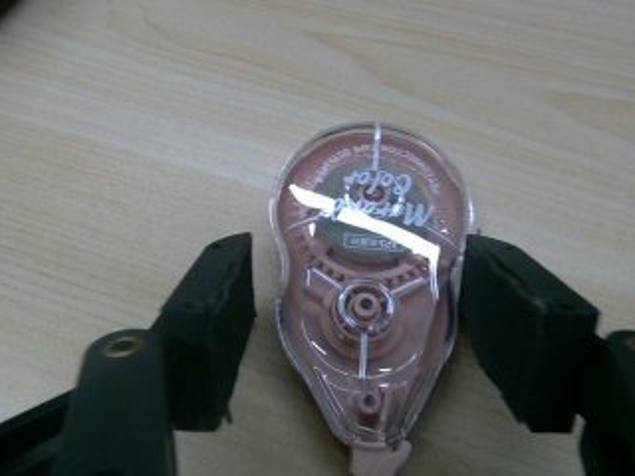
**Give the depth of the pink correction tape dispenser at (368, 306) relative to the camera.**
Depth: 3.9 in.

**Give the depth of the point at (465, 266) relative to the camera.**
Depth: 3.6 in.

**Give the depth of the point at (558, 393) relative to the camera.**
Depth: 2.7 in.

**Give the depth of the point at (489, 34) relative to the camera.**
Depth: 6.2 in.

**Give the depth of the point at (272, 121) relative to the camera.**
Depth: 5.5 in.

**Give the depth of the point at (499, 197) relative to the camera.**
Depth: 5.0 in.

